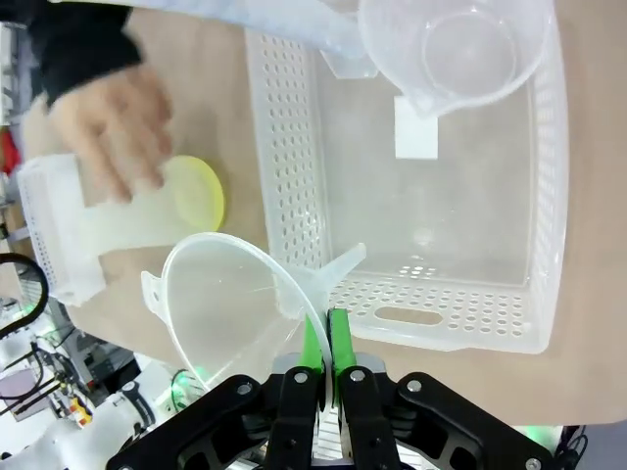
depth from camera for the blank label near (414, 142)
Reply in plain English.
Depth: 27.6 cm.

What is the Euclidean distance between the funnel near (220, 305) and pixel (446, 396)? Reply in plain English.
roughly 12.3 cm

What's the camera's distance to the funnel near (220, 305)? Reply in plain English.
Looks like 17.7 cm.

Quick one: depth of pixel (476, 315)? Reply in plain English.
I'd say 24.7 cm.

